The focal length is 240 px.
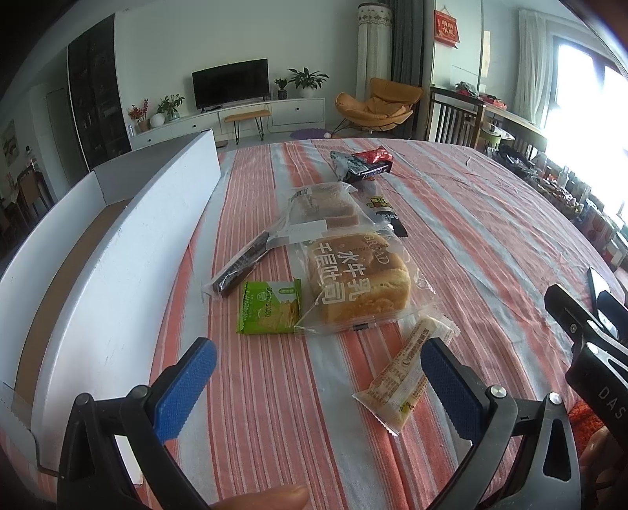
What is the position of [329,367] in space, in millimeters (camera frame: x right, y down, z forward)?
(9, 73, 169)

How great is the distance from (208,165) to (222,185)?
0.051 meters

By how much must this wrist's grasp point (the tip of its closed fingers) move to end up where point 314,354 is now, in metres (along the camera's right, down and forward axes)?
(-0.002, 0.030, 0.047)

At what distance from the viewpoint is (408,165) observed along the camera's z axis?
17.64 inches

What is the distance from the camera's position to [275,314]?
0.627 ft

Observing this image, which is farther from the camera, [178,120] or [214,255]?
[178,120]

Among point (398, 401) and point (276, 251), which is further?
point (276, 251)

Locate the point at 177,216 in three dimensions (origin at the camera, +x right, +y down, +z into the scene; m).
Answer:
(-0.161, -0.061, 0.241)

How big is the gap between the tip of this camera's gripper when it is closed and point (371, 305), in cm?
5.6

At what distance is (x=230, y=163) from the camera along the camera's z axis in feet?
1.502

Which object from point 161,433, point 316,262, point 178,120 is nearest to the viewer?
point 161,433

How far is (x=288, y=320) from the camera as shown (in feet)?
0.614

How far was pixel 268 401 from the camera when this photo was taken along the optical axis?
15.0 centimetres

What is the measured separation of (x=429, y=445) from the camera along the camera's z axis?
0.397 ft

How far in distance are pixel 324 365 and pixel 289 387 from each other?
0.101 ft

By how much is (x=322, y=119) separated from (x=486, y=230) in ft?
8.737

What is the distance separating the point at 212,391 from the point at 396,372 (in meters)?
0.135

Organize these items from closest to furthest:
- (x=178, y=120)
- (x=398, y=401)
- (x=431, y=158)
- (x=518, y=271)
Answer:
(x=398, y=401) → (x=518, y=271) → (x=431, y=158) → (x=178, y=120)

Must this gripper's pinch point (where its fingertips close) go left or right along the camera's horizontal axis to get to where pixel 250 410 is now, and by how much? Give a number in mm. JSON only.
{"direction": "left", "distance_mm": 47}

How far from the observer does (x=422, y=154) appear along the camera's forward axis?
51.3cm

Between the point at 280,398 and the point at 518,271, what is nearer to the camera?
the point at 280,398

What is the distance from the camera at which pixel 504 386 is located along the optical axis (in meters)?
0.142

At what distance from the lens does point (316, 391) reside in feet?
0.513

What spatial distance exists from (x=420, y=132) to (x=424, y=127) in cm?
7.8

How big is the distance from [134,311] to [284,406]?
137 millimetres

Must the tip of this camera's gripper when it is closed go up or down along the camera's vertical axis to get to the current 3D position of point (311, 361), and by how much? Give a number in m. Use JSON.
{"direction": "down", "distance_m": 0.035}

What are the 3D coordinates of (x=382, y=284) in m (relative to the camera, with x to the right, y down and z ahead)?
(0.047, 0.010, 0.169)
